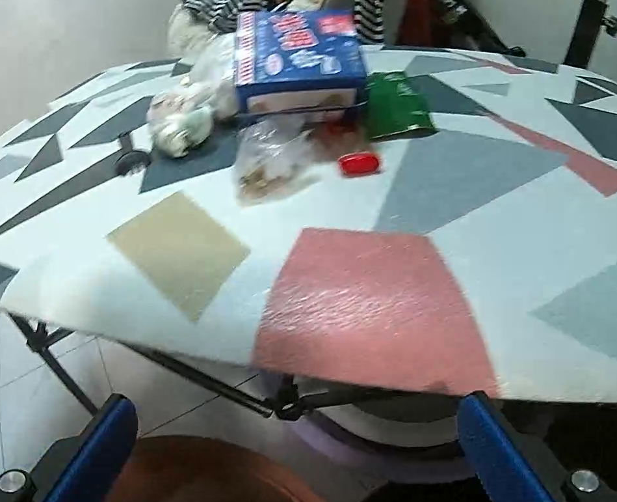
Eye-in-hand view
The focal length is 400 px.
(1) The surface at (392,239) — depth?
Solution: Approximately 168 millimeters
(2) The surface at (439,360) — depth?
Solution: Approximately 124 millimeters
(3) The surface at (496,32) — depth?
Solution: Approximately 1159 millimeters
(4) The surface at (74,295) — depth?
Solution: Approximately 165 millimeters
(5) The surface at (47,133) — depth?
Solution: Approximately 404 millimeters
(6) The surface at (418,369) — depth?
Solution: Approximately 124 millimeters
